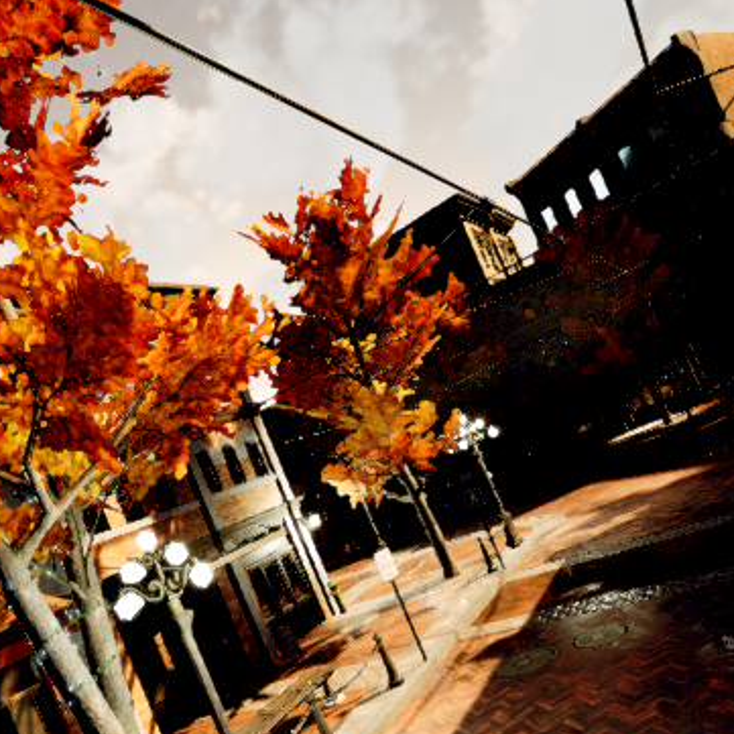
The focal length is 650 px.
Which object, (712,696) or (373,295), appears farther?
(373,295)

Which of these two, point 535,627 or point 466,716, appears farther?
point 535,627

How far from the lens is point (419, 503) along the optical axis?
16120 millimetres

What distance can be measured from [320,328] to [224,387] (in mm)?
8290

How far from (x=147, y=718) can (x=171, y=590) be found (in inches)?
238

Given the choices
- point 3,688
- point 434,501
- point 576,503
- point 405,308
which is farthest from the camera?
point 434,501

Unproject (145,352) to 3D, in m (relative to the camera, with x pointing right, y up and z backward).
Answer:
(-1.93, 0.10, -5.63)

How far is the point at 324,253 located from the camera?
1516cm

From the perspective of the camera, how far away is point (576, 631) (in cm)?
955

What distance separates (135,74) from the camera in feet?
40.8

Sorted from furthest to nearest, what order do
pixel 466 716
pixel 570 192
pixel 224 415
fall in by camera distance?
pixel 570 192, pixel 224 415, pixel 466 716

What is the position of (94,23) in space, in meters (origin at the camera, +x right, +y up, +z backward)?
(-3.56, 4.36, -9.06)

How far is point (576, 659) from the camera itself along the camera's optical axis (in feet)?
27.9

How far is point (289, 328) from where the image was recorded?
14469 mm

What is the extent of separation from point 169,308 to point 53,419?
182cm

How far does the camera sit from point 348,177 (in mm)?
14575

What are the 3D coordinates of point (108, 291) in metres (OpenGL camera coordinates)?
(-2.14, 0.59, -5.40)

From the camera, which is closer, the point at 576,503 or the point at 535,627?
the point at 535,627

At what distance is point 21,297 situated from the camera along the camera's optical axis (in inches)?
216

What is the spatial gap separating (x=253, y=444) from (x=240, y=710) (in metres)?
7.57

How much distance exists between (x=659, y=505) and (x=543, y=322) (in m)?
20.2

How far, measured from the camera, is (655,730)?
612cm

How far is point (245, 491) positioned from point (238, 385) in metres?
9.43
